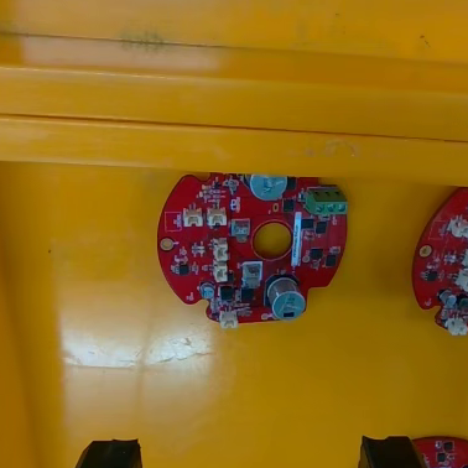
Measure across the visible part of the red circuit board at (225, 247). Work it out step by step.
Real span ≈ 9.1 cm
Endpoints: (158, 245), (342, 253)
Span in pixels = √((342 - 158)² + (253 - 245)²) = 184 px
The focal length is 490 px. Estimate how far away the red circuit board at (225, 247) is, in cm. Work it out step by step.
Depth = focal length × real span / span in pixels = 490 × 9.1 / 184 = 24.2 cm
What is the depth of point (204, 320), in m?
0.26
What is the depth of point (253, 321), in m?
0.25
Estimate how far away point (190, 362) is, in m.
0.27
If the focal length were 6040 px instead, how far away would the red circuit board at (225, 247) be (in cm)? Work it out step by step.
Depth = focal length × real span / span in pixels = 6040 × 9.1 / 184 = 298.7 cm
